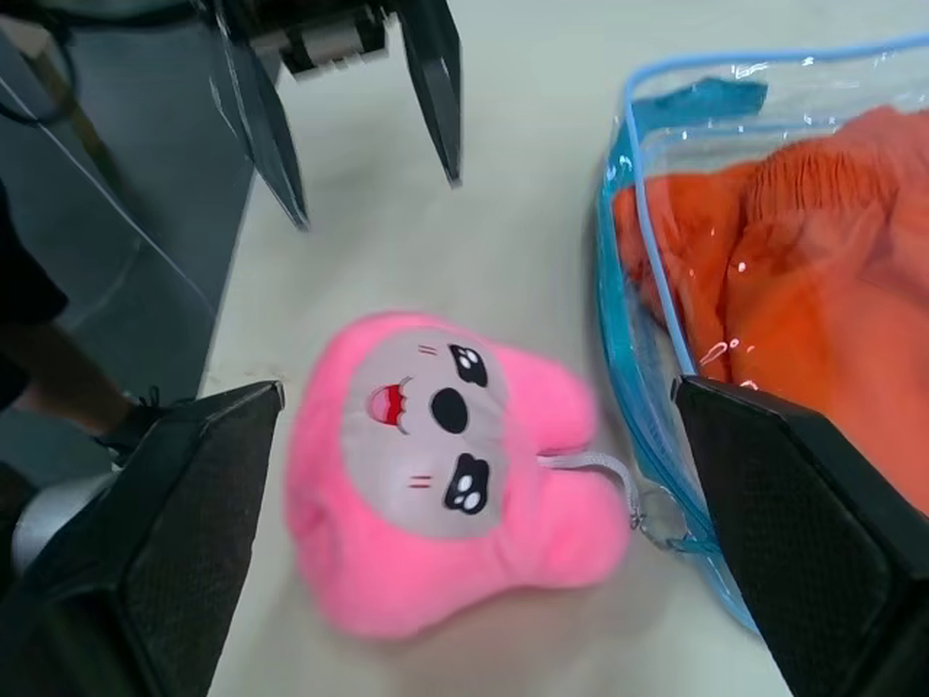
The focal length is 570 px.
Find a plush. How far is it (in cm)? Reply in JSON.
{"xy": [424, 507], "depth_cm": 13.0}
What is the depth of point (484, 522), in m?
0.14
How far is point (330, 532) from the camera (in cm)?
13.1
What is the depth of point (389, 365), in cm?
14.9
